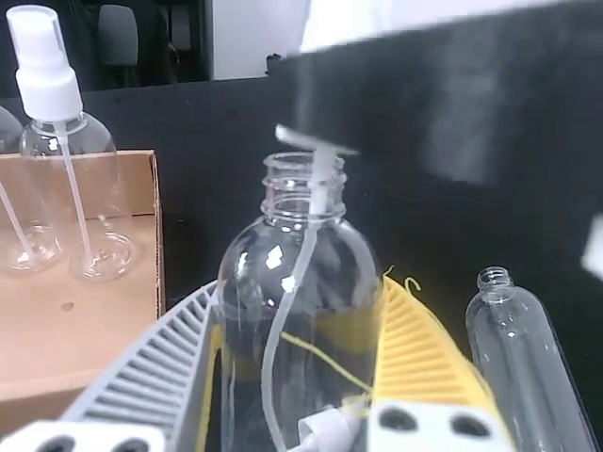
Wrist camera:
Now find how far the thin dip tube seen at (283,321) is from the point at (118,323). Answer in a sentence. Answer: The real-world distance between the point at (118,323) and the thin dip tube seen at (283,321) is approximately 17.8 cm.
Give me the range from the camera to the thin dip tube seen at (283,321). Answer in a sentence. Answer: The thin dip tube seen at (283,321) is at a depth of 10.0 cm.
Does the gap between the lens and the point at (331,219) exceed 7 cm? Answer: Yes.
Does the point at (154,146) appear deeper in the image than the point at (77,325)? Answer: Yes.
